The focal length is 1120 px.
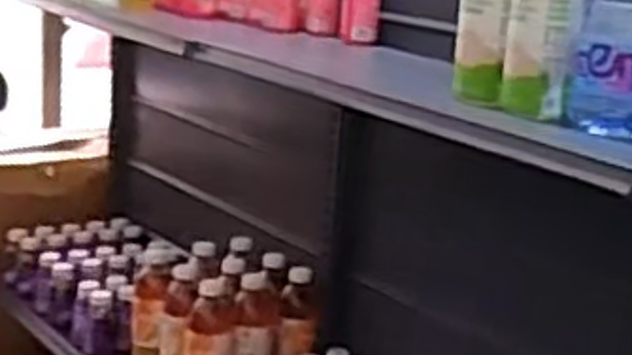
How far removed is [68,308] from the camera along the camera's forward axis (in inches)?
97.47

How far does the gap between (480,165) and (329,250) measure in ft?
1.292

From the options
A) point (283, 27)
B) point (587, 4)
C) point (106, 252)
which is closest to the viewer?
point (587, 4)

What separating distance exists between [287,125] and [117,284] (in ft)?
1.676

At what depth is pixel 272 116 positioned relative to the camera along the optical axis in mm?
2558

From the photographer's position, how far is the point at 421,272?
1934 millimetres

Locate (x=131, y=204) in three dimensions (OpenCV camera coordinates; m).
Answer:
(-0.460, 0.069, 2.865)

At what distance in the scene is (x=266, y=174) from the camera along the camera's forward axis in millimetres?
2602

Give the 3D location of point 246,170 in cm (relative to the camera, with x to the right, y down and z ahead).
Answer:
(-16.1, -1.5, 264.4)

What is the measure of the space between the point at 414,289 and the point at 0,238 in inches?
50.18

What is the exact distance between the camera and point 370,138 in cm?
195.6

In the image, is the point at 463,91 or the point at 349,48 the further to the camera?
the point at 349,48

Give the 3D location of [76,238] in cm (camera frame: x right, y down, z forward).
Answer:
(-55.9, 14.5, 269.6)

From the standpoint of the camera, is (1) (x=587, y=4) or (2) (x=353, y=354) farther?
(2) (x=353, y=354)

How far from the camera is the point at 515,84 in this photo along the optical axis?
1342 millimetres

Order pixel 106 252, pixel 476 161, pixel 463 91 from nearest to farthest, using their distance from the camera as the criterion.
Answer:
pixel 463 91, pixel 476 161, pixel 106 252

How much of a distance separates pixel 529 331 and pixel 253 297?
1.848ft

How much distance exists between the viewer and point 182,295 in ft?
6.868

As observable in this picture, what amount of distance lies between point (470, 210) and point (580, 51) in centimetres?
59.3

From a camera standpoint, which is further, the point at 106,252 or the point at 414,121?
the point at 106,252

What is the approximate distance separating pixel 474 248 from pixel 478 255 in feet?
0.054

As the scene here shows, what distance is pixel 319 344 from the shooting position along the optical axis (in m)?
2.088

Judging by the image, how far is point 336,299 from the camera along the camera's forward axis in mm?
2061
